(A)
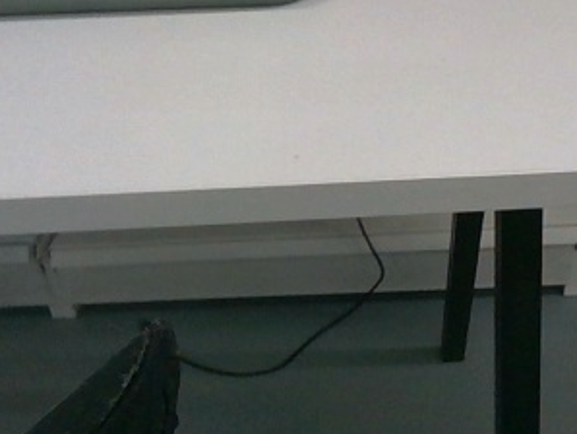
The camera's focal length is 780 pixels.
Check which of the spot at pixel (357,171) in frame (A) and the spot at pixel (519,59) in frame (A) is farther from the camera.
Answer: the spot at pixel (519,59) in frame (A)
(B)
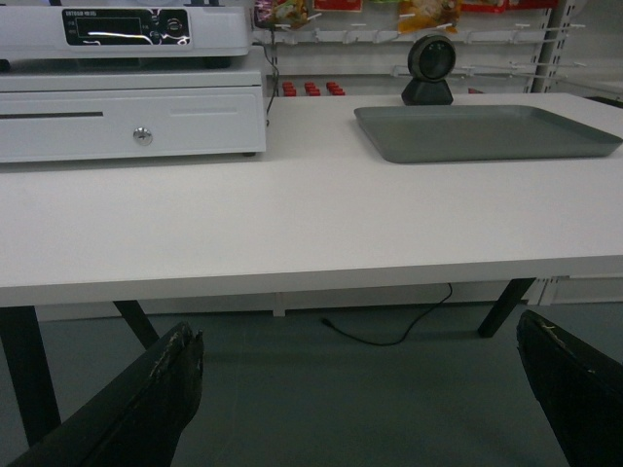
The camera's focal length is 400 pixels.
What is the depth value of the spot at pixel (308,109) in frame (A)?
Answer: 0.421 m
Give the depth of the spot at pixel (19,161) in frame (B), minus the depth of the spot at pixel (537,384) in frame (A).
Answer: -0.202 m
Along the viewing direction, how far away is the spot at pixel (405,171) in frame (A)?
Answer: 0.360 m
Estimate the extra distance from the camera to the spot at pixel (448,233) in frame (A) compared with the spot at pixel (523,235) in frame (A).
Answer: 0.657 m
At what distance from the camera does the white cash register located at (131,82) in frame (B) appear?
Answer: 0.449 m
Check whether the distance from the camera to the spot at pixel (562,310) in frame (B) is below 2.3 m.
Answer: yes
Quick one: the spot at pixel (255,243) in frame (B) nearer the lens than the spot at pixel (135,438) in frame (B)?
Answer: no
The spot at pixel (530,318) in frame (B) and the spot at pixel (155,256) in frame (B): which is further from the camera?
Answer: the spot at pixel (155,256) in frame (B)
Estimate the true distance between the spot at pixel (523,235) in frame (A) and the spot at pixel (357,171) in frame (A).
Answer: 0.313 m
